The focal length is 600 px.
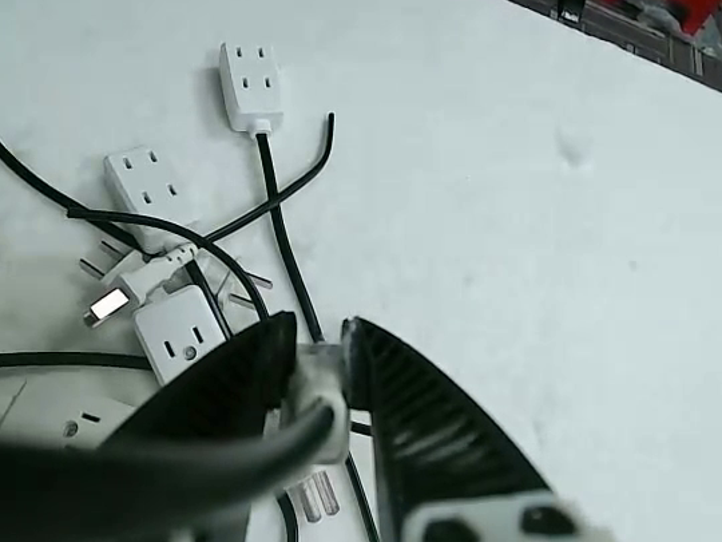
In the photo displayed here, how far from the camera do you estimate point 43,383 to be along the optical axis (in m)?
0.24

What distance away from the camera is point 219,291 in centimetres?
26.8

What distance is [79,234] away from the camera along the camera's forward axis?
27.4cm

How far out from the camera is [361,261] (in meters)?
0.31

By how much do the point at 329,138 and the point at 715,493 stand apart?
10.48 inches

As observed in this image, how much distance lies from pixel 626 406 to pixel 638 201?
0.452ft

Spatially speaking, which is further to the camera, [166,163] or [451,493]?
[166,163]

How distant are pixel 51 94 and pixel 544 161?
0.28 m

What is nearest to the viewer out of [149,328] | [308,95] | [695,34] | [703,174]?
[149,328]

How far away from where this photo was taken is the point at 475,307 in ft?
1.03

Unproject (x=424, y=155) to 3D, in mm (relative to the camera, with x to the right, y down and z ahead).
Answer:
(37, -67, 351)

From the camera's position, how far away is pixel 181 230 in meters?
0.26

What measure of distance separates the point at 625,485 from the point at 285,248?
0.20m

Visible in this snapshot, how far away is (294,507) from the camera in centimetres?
24.6

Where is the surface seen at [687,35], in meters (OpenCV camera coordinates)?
(0.977, -0.704, 1.812)

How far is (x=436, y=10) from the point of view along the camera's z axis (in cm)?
41.6

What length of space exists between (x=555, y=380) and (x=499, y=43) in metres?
0.24

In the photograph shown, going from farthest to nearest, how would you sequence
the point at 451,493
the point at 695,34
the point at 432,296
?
the point at 695,34, the point at 432,296, the point at 451,493

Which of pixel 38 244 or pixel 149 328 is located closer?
pixel 149 328

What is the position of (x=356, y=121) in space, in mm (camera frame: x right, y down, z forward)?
(-3, -88, 350)

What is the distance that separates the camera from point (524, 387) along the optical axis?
0.30 metres

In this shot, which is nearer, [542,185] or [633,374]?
[633,374]
